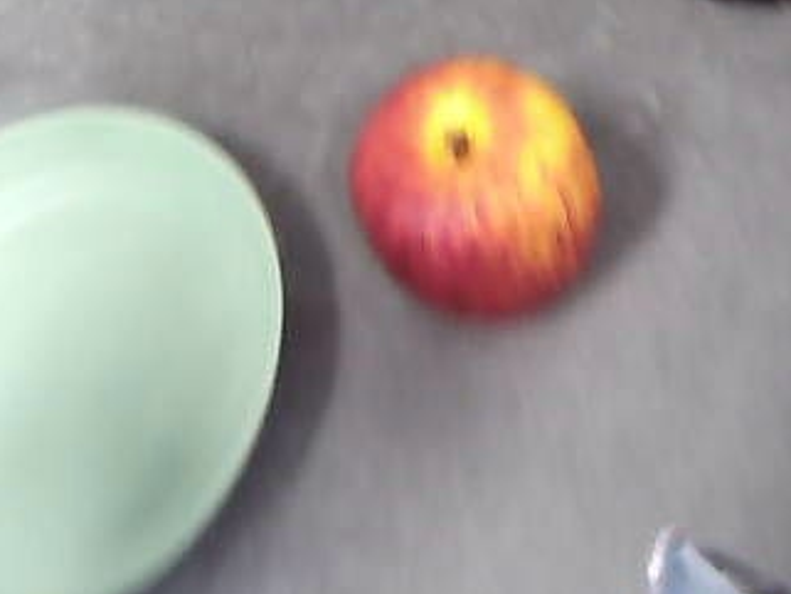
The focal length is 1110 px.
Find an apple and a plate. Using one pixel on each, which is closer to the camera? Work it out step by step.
Apple: at (471, 176), depth ≈ 31.1 cm
Plate: at (33, 373), depth ≈ 41.7 cm
Comparison: 31.1 < 41.7
Closer: apple
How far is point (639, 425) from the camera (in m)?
0.330
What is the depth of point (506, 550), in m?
0.329
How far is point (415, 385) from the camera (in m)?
0.361
